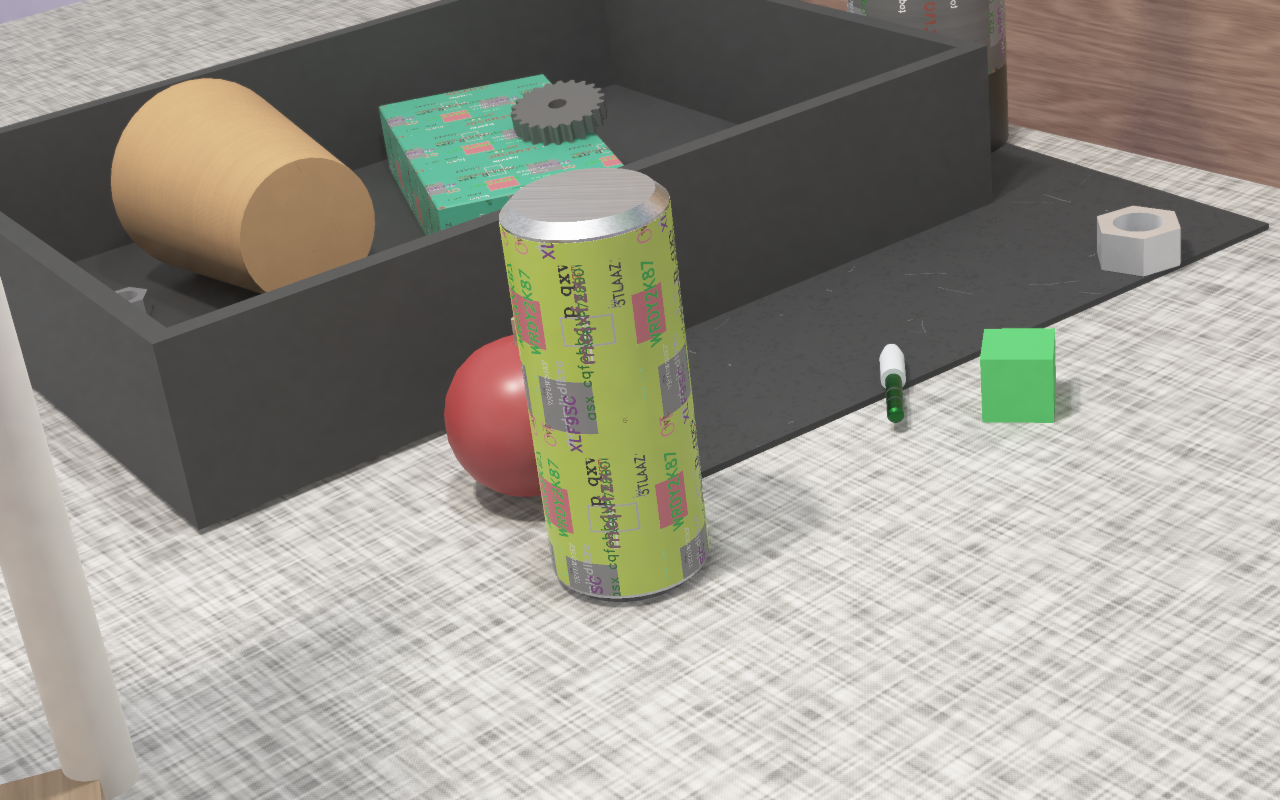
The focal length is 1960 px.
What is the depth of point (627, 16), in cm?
108.2
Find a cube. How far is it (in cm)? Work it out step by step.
Position in the image: (1018, 375)
Endpoints: (1017, 329), (1017, 422)
Size in the image = 422 - 329 = 93 px
Physical size ≈ 3.5 cm
Distance from the camera = focal length * physical size / size in the image = 1960 * 3.5 / 93 = 73.8 cm
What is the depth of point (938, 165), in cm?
87.6
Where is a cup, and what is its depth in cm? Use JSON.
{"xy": [236, 189], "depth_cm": 82.2}
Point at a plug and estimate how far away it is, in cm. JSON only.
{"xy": [893, 381], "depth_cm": 73.7}
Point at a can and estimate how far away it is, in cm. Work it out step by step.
Position in the image: (607, 380)
Endpoints: (580, 169), (628, 601)
Size in the image = sqrt((628 - 580)^2 + (601 - 169)^2) = 435 px
Physical size ≈ 14.0 cm
Distance from the camera = focal length * physical size / size in the image = 1960 * 14.0 / 435 = 63.1 cm
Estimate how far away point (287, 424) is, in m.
0.720
